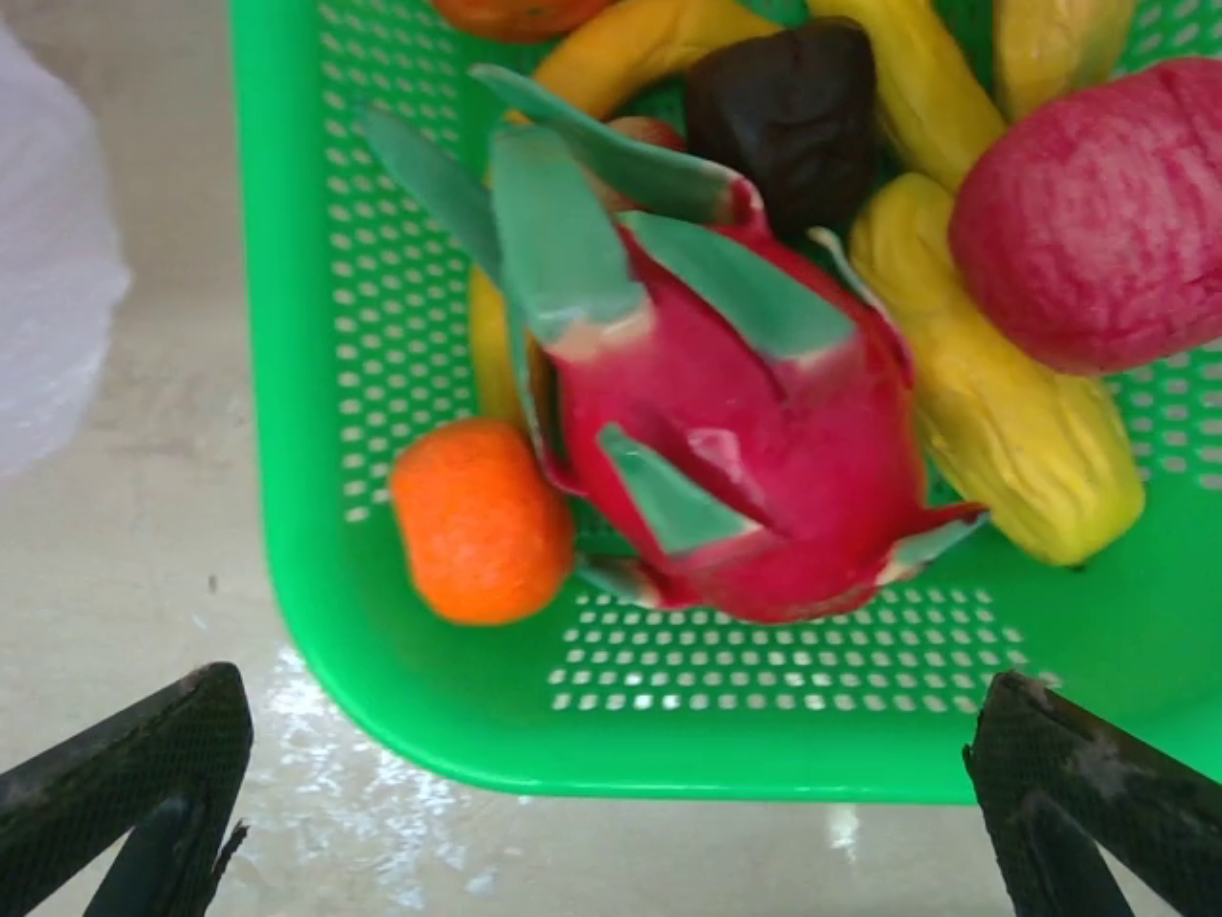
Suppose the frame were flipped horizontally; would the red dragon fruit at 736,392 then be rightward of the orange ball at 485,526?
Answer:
no
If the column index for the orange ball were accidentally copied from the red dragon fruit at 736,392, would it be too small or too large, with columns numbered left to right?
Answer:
too large
